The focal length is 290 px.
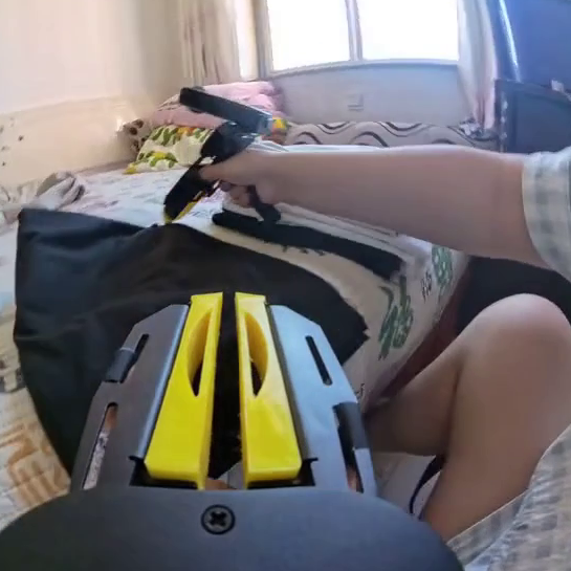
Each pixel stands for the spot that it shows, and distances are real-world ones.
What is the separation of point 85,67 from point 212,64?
112.8cm

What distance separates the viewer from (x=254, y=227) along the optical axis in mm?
484

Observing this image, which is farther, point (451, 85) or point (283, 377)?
point (451, 85)

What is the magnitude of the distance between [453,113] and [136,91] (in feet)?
8.536

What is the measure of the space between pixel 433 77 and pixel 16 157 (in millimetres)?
2905

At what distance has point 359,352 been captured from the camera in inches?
12.05

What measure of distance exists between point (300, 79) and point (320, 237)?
6.351ft

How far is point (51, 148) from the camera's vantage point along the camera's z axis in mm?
1705

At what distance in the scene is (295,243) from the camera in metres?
0.438

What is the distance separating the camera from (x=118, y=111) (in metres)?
2.087

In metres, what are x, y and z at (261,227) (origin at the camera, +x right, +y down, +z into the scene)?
(-0.038, -0.094, 0.474)

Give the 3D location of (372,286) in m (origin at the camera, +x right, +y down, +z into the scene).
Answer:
(0.113, 0.001, 0.377)

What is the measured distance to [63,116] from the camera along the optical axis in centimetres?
170.6

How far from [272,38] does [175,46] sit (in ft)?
3.532

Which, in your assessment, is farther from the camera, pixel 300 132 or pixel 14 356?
pixel 300 132

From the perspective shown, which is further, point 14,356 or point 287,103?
point 287,103

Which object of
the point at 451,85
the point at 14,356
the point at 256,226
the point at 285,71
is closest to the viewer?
the point at 14,356

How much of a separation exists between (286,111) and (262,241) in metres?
1.859

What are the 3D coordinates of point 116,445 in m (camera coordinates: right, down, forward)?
(-0.039, 0.039, 0.056)

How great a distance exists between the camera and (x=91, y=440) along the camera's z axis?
0.057 metres

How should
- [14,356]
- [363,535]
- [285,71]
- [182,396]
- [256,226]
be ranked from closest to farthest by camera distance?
[363,535], [182,396], [14,356], [256,226], [285,71]

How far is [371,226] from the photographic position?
38.2 cm

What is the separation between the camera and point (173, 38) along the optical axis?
2166 millimetres
